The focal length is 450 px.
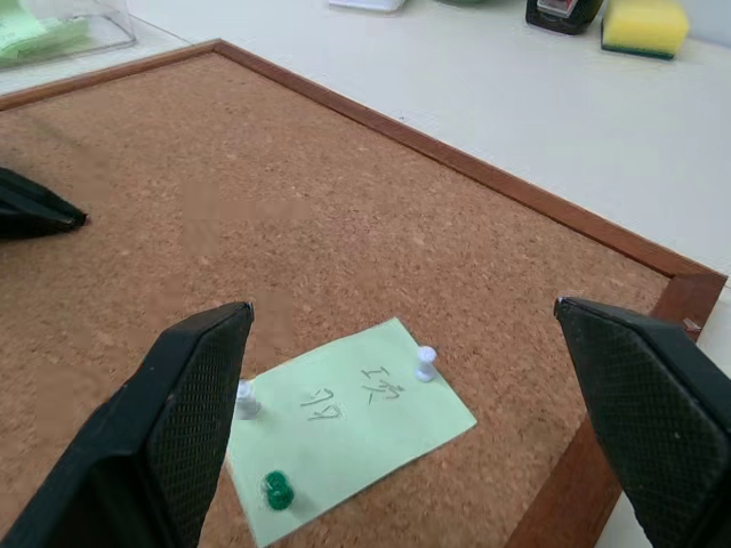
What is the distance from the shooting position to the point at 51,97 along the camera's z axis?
0.974 ft

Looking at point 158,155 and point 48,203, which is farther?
point 158,155

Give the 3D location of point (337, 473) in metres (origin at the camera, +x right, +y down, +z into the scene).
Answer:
(-0.007, 0.060, 0.134)

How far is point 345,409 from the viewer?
0.15 metres

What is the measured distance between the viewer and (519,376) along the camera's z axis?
0.530ft

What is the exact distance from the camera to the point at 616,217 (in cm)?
24.4

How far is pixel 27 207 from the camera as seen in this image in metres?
0.19

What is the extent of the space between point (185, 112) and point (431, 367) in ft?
0.77

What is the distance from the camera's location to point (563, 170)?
276 millimetres

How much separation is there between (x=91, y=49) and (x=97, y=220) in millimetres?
266

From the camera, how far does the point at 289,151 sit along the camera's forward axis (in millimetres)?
260

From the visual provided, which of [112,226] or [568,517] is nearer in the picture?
[568,517]

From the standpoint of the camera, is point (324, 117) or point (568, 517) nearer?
point (568, 517)

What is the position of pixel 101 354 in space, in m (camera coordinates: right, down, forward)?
(-0.093, 0.029, 0.160)

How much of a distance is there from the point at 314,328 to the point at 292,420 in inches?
1.52

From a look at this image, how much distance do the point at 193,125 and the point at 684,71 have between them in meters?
0.43

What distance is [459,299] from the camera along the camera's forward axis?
0.609 ft
